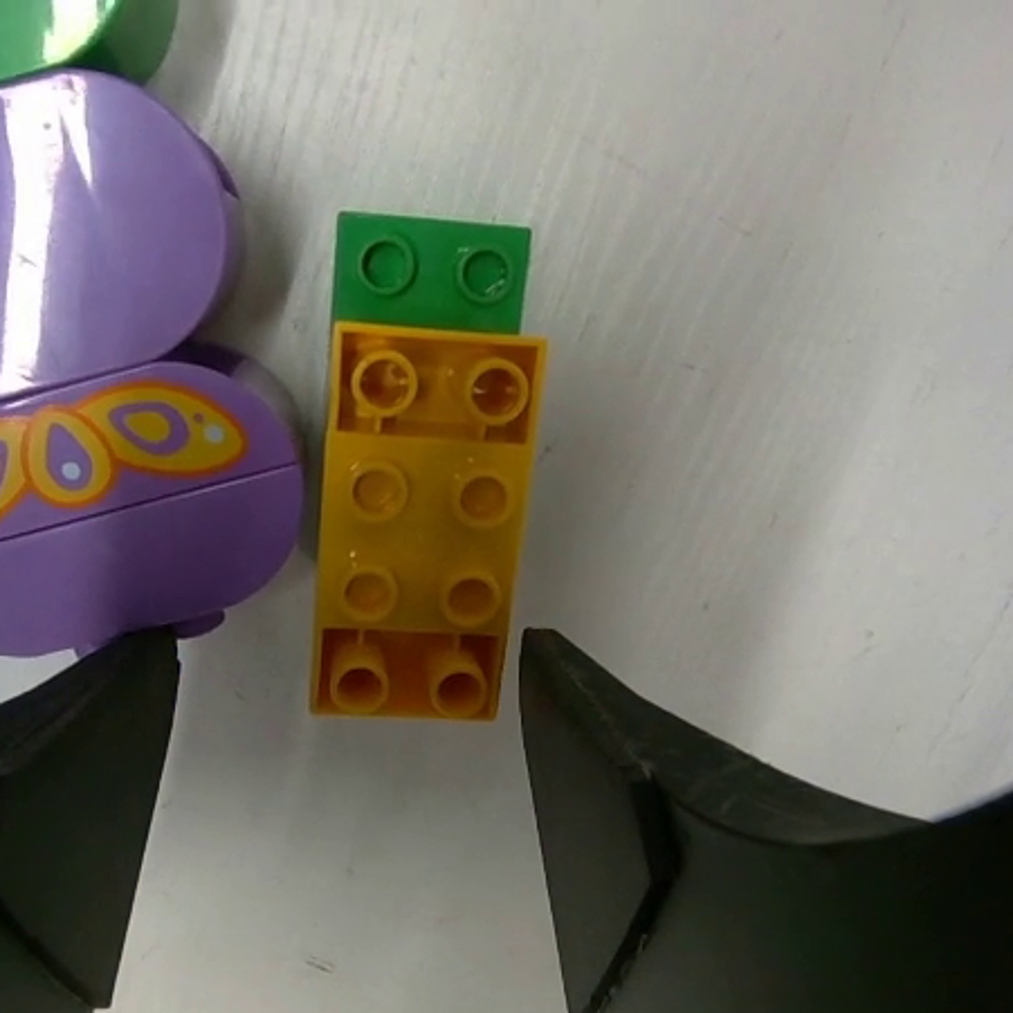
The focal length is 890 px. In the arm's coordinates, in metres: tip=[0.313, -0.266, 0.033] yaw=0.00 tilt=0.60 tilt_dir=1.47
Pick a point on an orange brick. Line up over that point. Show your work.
Orange brick: at (421, 524)
Going straight down, the gripper lands at: (344, 646)
Error right in the image ≈ 0.012 m
Error up in the image ≈ 0.023 m
Image right, in the arm's axes = (cos(yaw), sin(yaw)) = (cos(0.00), sin(0.00)) = (1.000, 0.000)
Image up, in the arm's axes = (-sin(yaw), cos(yaw)) = (0.000, 1.000)
Move = error right * image right + error up * image up = 0.012 * (1.000, 0.000) + 0.023 * (0.000, 1.000) = (0.012, 0.023) m
New position = tip + move = (0.313, -0.266) + (0.012, 0.023) = (0.325, -0.243) m
Length of the move = sqrt(0.012^2 + 0.023^2) = 0.026 m
Already lined up (within 0.02 m)? 0.026 >= 0.02, so no
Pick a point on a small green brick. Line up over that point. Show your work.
Small green brick: at (436, 270)
Going straight down, the gripper lands at: (344, 646)
Error right in the image ≈ 0.016 m
Error up in the image ≈ 0.061 m
Image right, in the arm's axes = (cos(yaw), sin(yaw)) = (cos(0.00), sin(0.00)) = (1.000, 0.000)
Image up, in the arm's axes = (-sin(yaw), cos(yaw)) = (0.000, 1.000)
Move = error right * image right + error up * image up = 0.016 * (1.000, 0.000) + 0.061 * (0.000, 1.000) = (0.016, 0.061) m
New position = tip + move = (0.313, -0.266) + (0.016, 0.061) = (0.329, -0.205) m
Length of the move = sqrt(0.016^2 + 0.061^2) = 0.063 m
Already lined up (within 0.02 m)? 0.063 >= 0.02, so no
